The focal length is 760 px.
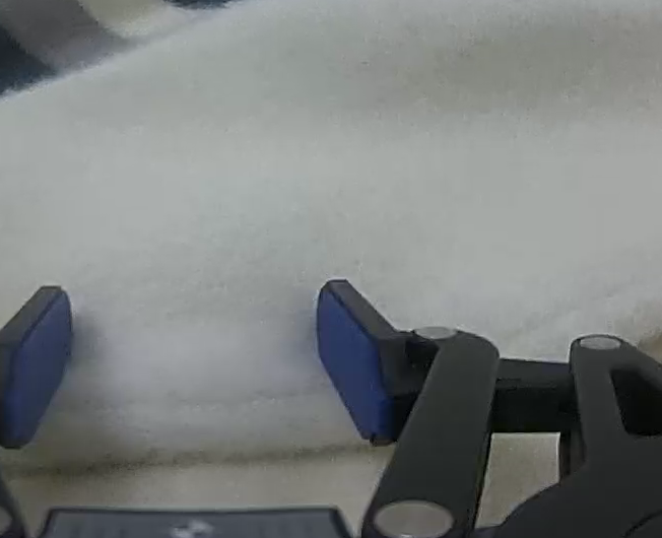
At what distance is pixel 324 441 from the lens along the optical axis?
0.444ft

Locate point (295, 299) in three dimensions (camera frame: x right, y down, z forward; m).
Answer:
(-0.007, 0.006, 0.146)

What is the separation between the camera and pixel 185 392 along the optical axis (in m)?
0.135

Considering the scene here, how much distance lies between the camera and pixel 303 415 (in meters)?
0.134

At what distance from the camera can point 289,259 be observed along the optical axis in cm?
15.4

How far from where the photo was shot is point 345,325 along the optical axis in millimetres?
122

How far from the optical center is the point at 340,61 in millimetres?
175

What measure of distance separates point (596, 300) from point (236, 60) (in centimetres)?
10.0

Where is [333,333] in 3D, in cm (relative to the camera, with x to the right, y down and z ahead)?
(0.1, 1.1, 12.8)

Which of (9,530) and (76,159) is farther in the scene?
(76,159)

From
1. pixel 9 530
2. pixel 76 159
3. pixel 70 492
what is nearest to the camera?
pixel 9 530

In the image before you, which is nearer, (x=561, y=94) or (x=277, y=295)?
(x=277, y=295)

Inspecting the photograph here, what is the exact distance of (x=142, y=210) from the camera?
16.3 centimetres

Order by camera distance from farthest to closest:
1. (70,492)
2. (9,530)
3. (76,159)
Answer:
1. (76,159)
2. (70,492)
3. (9,530)

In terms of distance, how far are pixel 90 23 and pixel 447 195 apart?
0.136m

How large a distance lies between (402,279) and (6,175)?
0.095 m

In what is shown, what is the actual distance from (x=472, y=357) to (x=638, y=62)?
116mm

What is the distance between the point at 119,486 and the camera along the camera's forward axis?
0.440 ft

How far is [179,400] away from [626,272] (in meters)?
0.096

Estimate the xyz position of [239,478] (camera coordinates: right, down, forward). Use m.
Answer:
(-0.016, 0.038, 0.135)

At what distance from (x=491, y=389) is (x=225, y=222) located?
86mm

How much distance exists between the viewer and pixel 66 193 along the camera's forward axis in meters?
0.167

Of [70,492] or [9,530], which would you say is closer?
[9,530]
